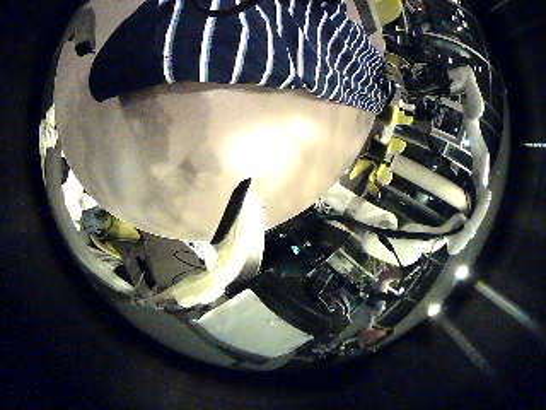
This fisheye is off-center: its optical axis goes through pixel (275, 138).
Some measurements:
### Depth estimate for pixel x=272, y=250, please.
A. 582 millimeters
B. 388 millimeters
B

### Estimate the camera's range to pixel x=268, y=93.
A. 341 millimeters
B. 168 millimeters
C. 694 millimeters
B

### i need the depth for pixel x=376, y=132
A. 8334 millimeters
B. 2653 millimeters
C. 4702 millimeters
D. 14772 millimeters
B

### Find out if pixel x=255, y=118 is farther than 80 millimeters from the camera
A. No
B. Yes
B

